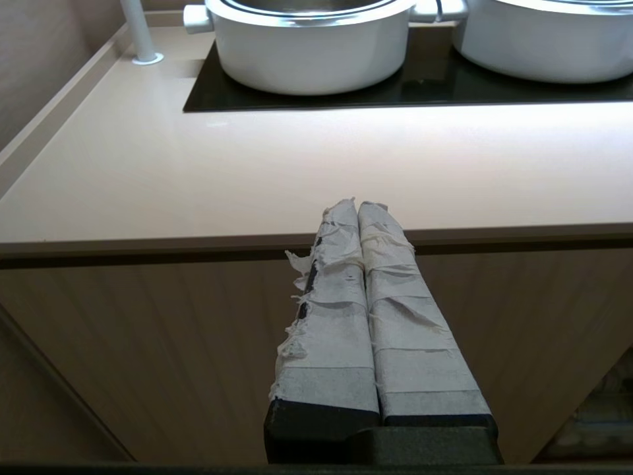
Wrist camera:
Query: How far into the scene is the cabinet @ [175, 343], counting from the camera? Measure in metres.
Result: 0.566 metres.
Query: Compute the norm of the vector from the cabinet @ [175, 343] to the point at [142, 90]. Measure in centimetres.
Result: 41.8 centimetres.
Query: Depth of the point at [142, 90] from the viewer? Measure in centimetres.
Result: 70.9 centimetres.
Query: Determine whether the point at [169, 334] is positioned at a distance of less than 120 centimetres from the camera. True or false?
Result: True.
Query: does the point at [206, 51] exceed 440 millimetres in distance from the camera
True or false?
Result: True.
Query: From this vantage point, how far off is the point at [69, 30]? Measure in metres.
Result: 0.770 metres.
